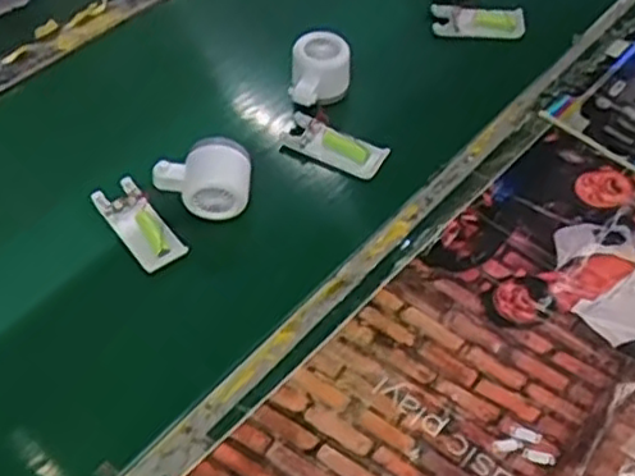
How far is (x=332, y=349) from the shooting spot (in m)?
0.638

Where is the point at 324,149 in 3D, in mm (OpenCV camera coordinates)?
(7, -87, 779)

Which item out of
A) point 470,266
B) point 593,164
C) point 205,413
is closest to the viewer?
point 205,413

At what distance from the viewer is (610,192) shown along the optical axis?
747 millimetres

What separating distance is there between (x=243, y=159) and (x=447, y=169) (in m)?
0.198

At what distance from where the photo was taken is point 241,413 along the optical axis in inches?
23.89

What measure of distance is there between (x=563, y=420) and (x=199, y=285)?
344 millimetres

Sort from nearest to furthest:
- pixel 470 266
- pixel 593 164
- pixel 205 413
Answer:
pixel 205 413 < pixel 470 266 < pixel 593 164

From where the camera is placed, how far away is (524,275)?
68.9cm

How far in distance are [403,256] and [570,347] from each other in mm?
159

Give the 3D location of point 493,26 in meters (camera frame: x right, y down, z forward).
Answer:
(0.199, -0.239, 0.891)

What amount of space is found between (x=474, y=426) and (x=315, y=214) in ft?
0.845

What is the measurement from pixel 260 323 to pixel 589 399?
0.305 meters

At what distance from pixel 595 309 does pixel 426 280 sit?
0.487 feet

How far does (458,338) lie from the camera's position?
25.63 inches

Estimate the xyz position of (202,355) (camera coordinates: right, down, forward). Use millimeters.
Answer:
(-109, 111, 764)

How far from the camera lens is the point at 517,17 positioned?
0.885 m

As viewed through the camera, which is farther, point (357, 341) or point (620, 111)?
point (620, 111)

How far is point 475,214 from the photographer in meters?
0.723

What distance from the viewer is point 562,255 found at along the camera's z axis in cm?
70.5

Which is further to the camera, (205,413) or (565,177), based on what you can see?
(565,177)

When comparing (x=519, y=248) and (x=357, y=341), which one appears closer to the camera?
(x=357, y=341)

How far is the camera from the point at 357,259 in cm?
70.7
